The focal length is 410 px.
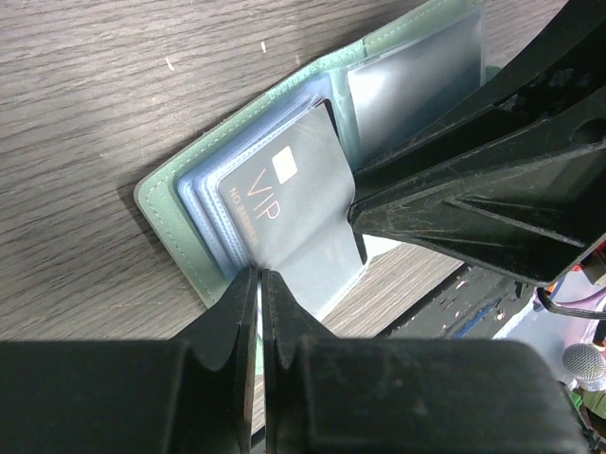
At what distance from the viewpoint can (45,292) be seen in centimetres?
11.2

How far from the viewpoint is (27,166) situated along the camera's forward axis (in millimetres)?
99

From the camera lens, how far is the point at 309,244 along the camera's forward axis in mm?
160

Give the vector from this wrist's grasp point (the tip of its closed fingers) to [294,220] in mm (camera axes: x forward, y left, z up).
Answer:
(1, -14, 21)

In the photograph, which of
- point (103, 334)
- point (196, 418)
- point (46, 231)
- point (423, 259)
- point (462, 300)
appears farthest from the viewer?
point (462, 300)

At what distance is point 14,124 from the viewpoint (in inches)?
3.72

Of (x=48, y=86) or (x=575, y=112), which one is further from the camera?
(x=575, y=112)

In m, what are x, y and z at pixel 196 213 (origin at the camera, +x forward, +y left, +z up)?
(0.127, 0.034, 0.004)

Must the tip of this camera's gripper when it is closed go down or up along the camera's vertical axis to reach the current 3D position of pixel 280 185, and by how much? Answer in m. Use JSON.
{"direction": "up", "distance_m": 0.033}

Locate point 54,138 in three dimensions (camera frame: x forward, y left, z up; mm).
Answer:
(101, 65, 23)

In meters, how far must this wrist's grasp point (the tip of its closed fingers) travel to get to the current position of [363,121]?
0.075

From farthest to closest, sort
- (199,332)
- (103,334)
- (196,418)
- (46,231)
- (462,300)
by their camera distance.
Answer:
(462,300), (103,334), (46,231), (199,332), (196,418)

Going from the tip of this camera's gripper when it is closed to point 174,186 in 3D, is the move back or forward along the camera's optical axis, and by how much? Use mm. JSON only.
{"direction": "back", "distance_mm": 24}

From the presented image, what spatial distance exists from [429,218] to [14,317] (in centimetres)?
14.2

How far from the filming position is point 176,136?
125 millimetres

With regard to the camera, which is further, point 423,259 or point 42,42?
point 423,259

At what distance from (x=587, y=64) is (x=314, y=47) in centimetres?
9.2

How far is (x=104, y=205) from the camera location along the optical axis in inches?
4.56

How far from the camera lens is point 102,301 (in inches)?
4.90

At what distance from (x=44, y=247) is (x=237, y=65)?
8.1 centimetres

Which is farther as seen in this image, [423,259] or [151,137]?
[423,259]

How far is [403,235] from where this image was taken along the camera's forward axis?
0.166 m

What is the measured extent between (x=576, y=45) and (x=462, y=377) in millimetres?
151

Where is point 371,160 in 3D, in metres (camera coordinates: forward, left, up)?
(0.173, -0.028, 0.028)

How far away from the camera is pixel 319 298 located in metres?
0.177

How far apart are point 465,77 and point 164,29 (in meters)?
0.138

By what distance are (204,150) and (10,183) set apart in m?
0.055
